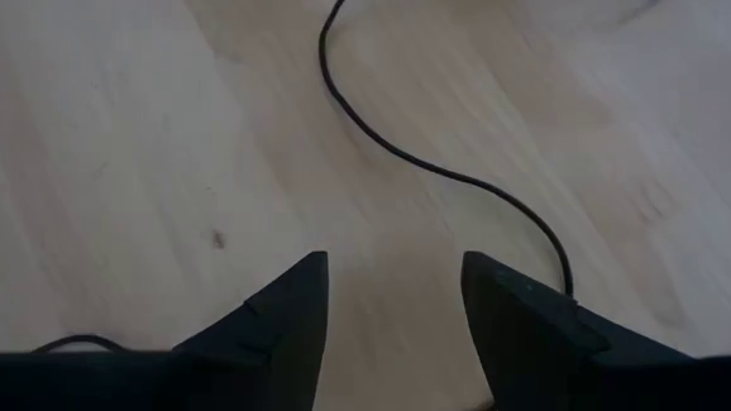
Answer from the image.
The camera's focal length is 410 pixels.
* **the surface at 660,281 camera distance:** 0.137 m
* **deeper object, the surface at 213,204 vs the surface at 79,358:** the surface at 213,204
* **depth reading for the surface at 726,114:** 0.147 m
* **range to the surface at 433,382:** 0.131 m
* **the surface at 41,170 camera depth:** 0.146 m
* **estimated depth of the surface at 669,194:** 0.142 m
